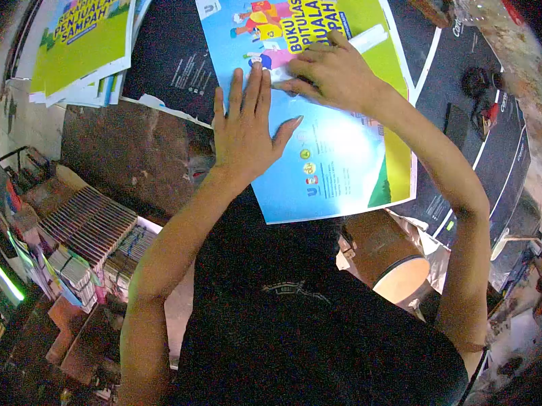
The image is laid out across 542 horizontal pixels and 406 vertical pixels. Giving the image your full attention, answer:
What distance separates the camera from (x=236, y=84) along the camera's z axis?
0.849ft

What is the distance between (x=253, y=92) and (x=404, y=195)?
34.1 centimetres

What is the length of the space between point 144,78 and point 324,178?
1.161 ft

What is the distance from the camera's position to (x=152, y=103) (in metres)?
0.271

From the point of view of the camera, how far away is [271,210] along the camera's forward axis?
38.6 centimetres

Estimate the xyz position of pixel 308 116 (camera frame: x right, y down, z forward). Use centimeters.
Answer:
(5.8, -13.2, 29.5)

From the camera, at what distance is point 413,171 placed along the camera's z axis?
334 millimetres

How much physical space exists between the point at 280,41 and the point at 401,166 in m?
0.299

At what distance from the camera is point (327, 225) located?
427mm

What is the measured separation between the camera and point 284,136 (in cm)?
29.5

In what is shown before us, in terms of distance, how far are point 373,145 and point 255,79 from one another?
0.216m

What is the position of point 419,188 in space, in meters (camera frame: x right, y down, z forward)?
(0.313, -0.031, 0.354)

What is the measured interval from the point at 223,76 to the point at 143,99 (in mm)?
141

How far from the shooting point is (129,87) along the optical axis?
253 millimetres

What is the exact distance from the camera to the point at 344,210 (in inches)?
14.82

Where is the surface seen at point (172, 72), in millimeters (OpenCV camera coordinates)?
(-153, -206, 252)

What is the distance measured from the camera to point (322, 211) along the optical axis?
0.379 m

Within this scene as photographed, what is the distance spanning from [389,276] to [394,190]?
697mm
